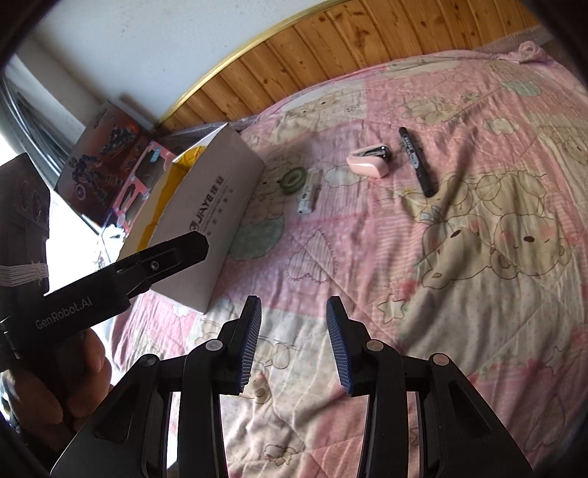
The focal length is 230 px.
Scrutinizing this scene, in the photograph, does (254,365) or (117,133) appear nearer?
(254,365)

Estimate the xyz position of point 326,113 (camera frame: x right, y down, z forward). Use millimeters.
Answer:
(77, -280, 426)

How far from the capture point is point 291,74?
1.631ft

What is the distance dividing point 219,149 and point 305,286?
26.1 centimetres

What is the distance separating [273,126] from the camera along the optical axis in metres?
0.535

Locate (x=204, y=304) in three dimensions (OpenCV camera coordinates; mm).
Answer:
(-127, 89, 307)

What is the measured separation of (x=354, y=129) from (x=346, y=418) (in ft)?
1.309

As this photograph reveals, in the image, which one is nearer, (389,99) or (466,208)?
(466,208)

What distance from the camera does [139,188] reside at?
67.5 centimetres

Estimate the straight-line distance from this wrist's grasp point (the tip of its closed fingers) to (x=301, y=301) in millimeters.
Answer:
108

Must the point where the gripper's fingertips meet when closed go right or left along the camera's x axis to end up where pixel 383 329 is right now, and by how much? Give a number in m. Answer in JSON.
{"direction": "right", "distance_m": 0.077}

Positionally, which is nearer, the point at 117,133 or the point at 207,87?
the point at 207,87

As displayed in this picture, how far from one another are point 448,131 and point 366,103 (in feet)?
0.654

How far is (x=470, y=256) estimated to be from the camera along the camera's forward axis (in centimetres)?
15.4

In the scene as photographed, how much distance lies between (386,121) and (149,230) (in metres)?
0.518

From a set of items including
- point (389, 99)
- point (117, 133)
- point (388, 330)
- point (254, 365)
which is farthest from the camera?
point (117, 133)

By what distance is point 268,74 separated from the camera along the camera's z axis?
0.506 meters

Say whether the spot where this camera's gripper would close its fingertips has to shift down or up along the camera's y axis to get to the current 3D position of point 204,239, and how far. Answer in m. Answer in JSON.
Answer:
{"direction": "up", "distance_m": 0.039}

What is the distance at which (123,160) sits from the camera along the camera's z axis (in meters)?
0.685

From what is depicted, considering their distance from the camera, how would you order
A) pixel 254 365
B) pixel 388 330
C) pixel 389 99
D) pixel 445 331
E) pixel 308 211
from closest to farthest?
pixel 445 331 → pixel 388 330 → pixel 254 365 → pixel 308 211 → pixel 389 99

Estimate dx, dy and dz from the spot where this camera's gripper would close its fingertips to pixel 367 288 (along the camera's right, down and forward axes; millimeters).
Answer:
(70, 6, 71)

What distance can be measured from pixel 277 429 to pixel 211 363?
168 millimetres

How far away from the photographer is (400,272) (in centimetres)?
18.9

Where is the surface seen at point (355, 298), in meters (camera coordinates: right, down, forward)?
(0.061, 0.051, 0.202)

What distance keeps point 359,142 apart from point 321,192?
0.359ft

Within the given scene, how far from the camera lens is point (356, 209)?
0.255m

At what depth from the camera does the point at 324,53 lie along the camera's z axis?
42.1 centimetres
